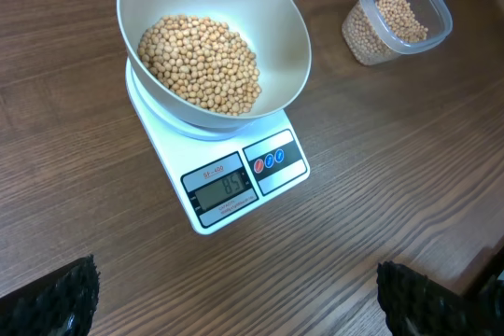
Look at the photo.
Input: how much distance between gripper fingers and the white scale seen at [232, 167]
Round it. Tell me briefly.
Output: About 22 centimetres straight-line.
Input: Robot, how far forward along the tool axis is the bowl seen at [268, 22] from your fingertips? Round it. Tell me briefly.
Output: 27 centimetres more.
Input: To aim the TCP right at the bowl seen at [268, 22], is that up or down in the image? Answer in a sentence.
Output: Go up.
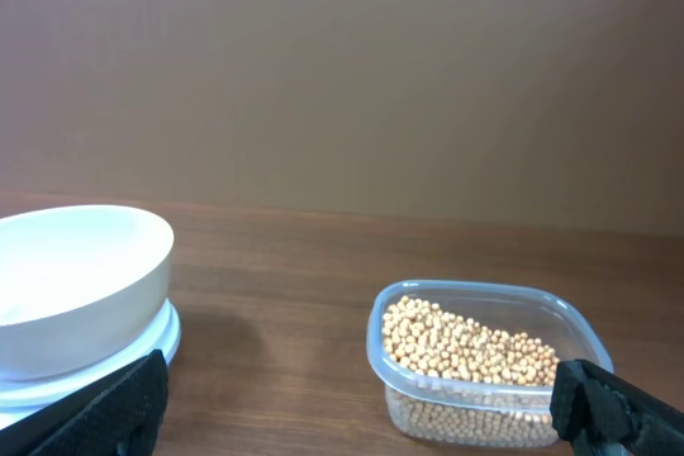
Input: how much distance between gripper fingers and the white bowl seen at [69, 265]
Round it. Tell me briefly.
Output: About 38 centimetres straight-line.
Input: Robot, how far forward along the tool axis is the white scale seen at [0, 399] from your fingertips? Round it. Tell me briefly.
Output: 12 centimetres more.
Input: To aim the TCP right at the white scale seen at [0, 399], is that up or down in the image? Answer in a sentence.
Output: Go down.
